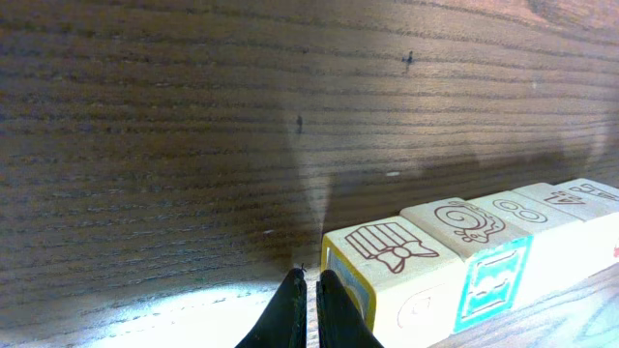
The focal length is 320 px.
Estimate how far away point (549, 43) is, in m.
0.120
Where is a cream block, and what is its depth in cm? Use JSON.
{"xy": [490, 245], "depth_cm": 9.4}
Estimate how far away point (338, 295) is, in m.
0.075
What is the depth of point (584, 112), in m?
0.147
